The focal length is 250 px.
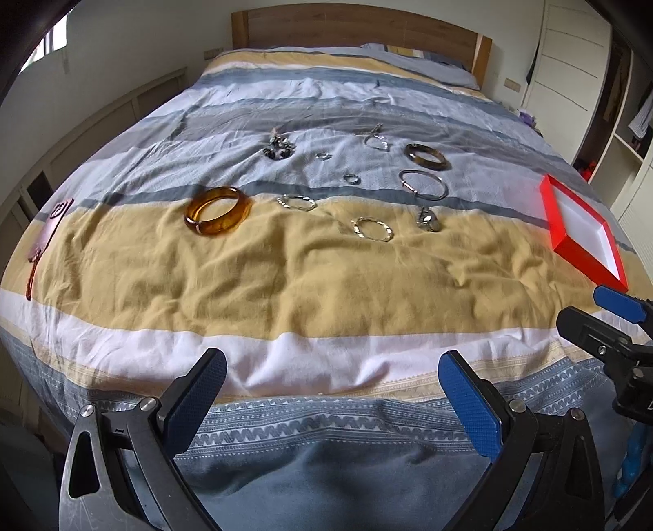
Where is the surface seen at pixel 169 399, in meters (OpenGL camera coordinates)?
(-0.054, -0.040, -0.064)

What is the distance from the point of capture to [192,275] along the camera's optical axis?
8.15 inches

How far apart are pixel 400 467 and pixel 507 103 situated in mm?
2420

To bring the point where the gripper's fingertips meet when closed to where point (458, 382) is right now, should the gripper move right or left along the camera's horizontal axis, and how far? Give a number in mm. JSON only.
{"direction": "right", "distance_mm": 51}

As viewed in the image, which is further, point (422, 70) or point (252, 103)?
point (422, 70)

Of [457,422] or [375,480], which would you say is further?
[457,422]

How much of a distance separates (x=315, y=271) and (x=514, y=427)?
0.179 meters

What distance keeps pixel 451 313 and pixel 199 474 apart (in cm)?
21.9

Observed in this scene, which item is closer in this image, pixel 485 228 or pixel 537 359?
pixel 537 359

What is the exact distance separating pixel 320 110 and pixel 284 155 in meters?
0.237

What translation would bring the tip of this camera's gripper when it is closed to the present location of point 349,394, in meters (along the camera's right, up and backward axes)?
(0.012, -0.043, -0.026)

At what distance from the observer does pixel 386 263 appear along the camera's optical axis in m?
0.207

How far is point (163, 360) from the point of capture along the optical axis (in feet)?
0.507

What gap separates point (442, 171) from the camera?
0.338m

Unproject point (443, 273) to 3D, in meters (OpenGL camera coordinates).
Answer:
(0.098, 0.004, -0.207)

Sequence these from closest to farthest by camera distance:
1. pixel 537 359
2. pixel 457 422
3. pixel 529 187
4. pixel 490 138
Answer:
pixel 457 422
pixel 537 359
pixel 529 187
pixel 490 138

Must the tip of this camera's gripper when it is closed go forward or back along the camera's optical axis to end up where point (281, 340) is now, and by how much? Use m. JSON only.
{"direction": "forward", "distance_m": 0.043}

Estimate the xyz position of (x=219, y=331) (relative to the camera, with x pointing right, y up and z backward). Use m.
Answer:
(-0.090, -0.042, -0.183)

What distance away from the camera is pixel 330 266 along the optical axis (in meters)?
0.207

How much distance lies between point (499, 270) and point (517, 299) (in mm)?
40

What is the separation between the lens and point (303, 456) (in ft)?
0.372

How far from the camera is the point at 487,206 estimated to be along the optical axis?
0.296 m

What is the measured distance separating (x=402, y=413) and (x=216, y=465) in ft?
0.388

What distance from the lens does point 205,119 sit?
1.448ft

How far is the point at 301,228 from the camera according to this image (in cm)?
23.1

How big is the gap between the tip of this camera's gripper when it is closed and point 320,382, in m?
0.045

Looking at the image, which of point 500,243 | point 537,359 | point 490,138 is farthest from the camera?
point 490,138
